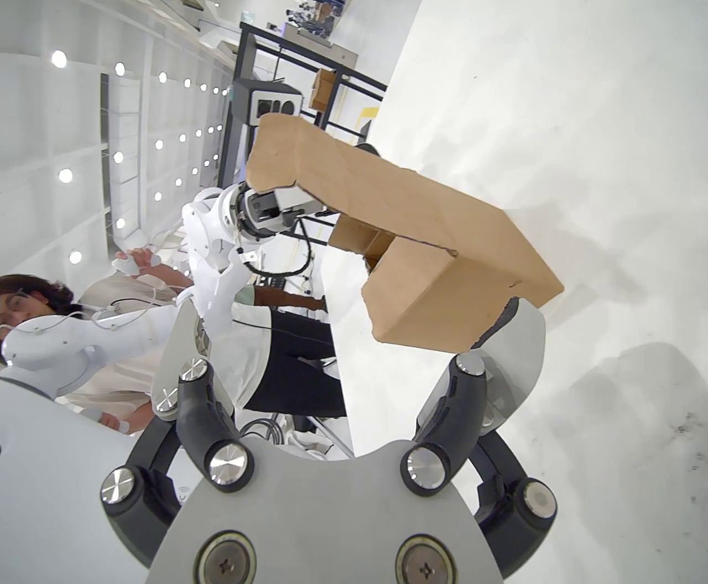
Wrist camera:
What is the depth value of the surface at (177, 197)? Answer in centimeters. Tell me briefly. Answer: The depth of the surface at (177, 197) is 529.7 centimeters.
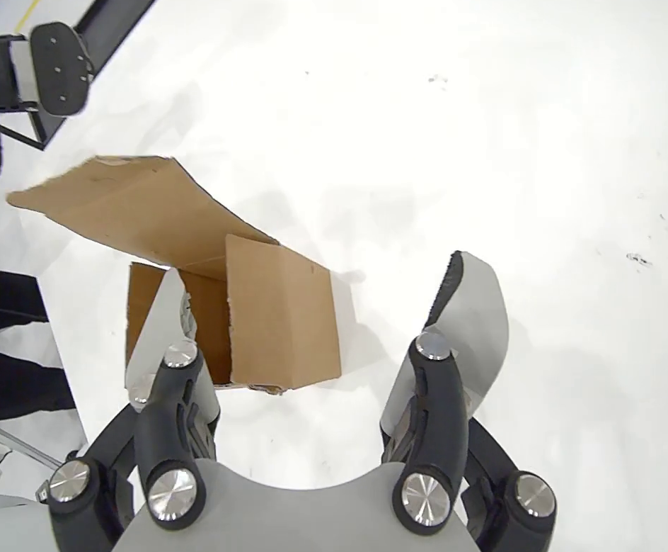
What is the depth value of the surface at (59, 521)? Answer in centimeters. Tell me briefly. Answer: The depth of the surface at (59, 521) is 6.3 centimeters.
